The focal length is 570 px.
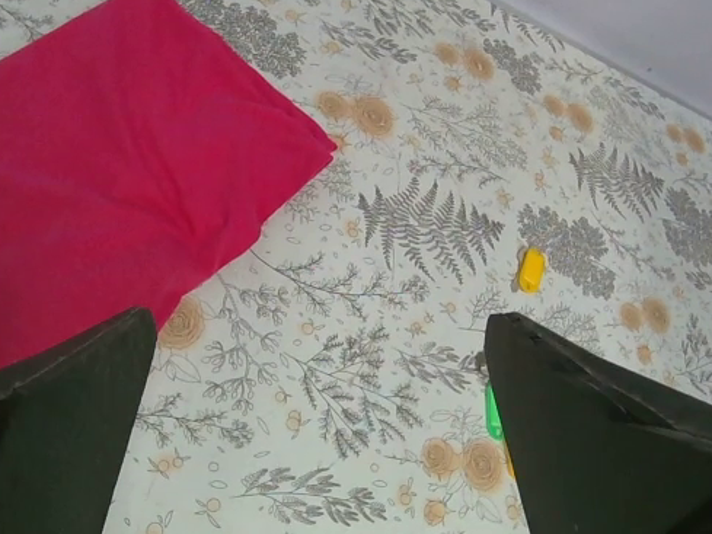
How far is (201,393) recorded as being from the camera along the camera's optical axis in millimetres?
372

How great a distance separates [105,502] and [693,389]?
24.81 inches

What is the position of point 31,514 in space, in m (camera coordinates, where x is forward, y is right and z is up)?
(0.087, -0.051, -0.039)

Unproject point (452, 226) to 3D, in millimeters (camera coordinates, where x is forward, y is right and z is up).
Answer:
(521, 87, 38)

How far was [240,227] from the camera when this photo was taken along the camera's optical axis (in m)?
0.40

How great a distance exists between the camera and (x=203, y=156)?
1.317ft

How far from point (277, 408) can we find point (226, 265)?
108mm

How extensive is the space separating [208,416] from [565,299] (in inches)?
14.10

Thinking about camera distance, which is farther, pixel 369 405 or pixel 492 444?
pixel 492 444

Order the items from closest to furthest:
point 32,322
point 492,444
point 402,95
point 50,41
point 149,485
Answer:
point 32,322 < point 149,485 < point 50,41 < point 492,444 < point 402,95

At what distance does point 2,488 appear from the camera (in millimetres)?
79

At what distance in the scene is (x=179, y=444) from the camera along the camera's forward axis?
1.167 ft

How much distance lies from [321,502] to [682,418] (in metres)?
0.34

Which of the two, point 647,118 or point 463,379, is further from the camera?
point 647,118

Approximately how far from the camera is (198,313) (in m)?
0.39

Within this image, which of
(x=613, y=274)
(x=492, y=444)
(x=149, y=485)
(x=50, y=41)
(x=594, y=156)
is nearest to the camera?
(x=149, y=485)

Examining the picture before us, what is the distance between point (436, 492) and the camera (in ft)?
1.40

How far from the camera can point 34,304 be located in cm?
31.4

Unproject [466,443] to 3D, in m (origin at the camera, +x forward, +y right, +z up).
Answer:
(0.453, 0.086, -0.138)

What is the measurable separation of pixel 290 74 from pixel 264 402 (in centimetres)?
28.3

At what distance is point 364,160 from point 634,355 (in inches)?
13.11

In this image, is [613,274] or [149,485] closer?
[149,485]

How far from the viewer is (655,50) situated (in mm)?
750
